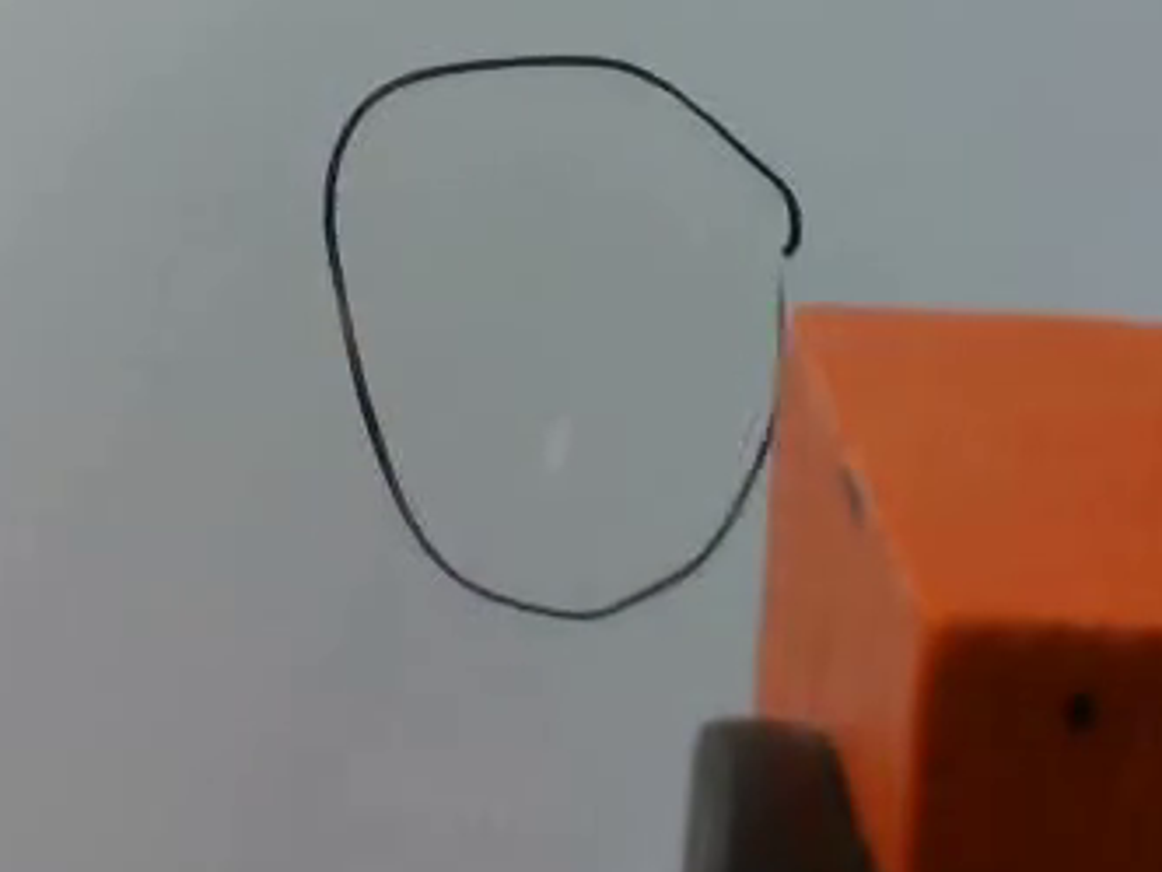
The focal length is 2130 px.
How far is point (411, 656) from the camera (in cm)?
37.7
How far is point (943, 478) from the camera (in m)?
0.104
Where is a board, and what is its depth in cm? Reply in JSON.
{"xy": [40, 460], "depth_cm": 38.1}
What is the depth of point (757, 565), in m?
0.387
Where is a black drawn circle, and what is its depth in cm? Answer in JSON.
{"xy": [547, 330], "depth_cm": 39.5}
